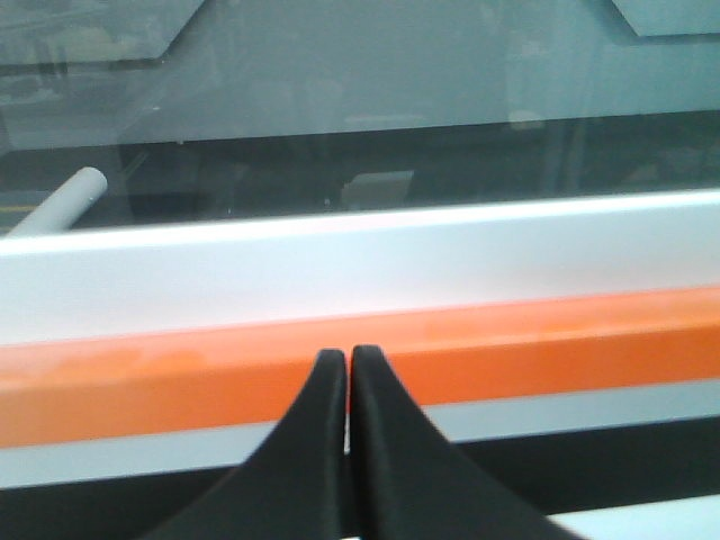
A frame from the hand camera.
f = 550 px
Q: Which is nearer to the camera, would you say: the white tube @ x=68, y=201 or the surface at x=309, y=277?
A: the surface at x=309, y=277
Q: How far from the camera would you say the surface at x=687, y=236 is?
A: 19.5 centimetres
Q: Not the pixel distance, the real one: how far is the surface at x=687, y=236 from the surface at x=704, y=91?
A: 95.4 centimetres
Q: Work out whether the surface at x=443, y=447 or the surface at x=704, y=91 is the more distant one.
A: the surface at x=704, y=91
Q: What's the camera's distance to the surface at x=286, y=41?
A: 82.6 centimetres
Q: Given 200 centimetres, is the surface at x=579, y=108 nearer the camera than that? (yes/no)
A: yes
